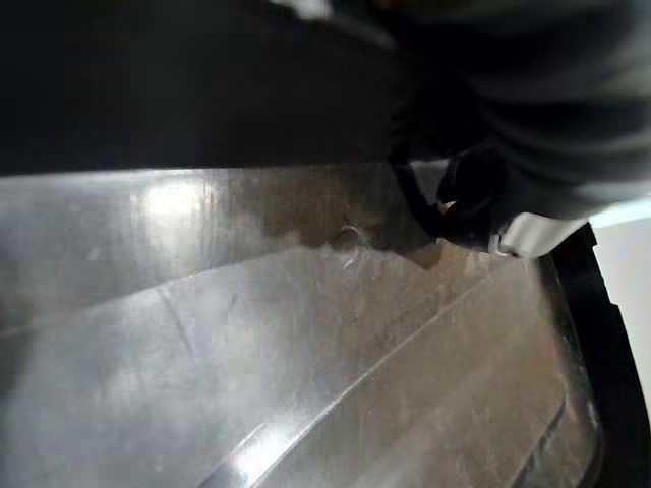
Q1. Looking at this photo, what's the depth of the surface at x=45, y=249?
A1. 0.061 m from the camera.

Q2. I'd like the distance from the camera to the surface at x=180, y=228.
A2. Looks like 0.074 m.

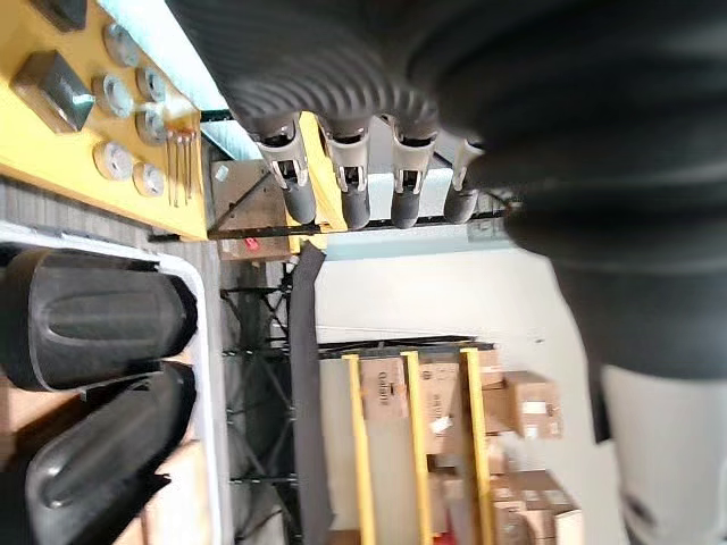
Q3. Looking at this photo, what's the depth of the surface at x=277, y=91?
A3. 0.080 m from the camera.

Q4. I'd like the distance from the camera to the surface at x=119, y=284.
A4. Looks like 0.433 m.

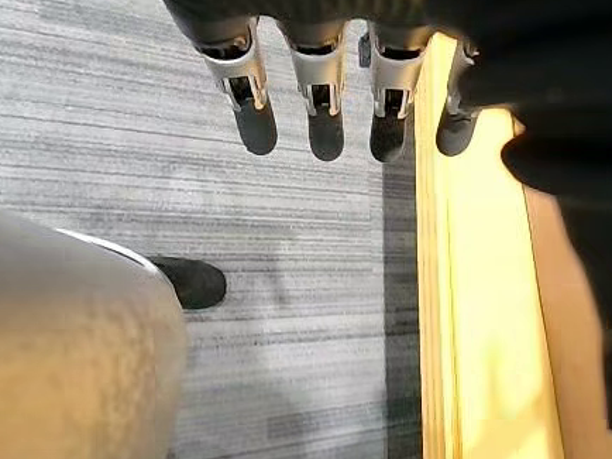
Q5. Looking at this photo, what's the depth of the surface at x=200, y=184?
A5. 0.602 m from the camera.

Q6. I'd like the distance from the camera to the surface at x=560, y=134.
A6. Looks like 0.060 m.

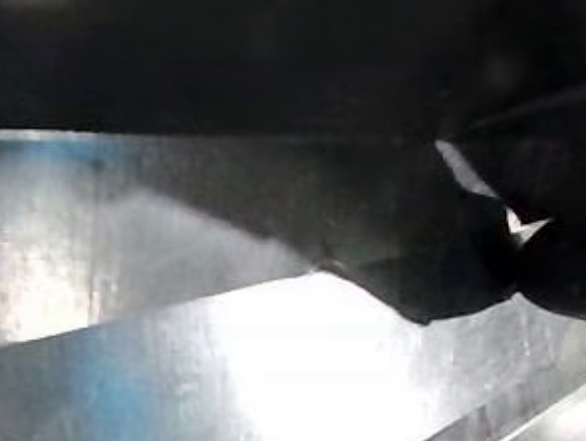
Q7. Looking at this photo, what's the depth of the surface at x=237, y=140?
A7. 0.074 m from the camera.

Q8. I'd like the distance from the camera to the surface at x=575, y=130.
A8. Looks like 0.063 m.

